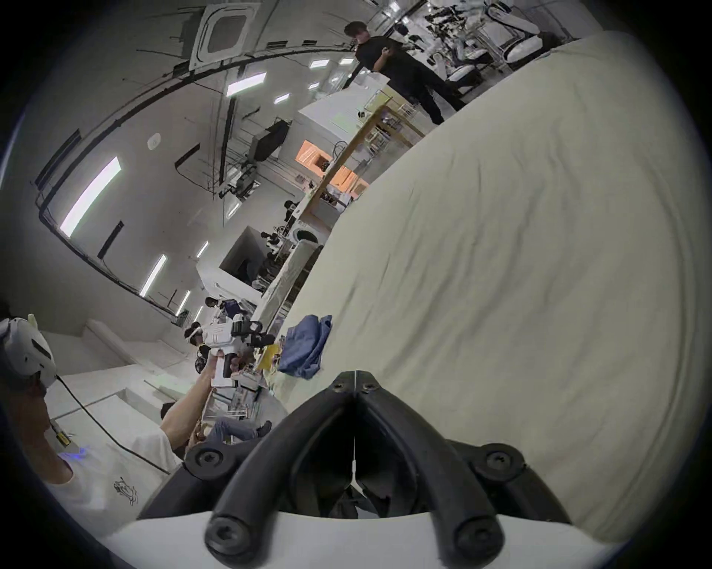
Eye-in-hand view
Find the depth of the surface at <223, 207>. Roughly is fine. I'd estimate 660 cm.
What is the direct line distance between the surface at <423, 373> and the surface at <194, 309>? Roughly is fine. Roughly 889 cm in a straight line.
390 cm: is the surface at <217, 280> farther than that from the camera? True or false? True.
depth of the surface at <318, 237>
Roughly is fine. About 292 cm.
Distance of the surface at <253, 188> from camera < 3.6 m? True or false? False.
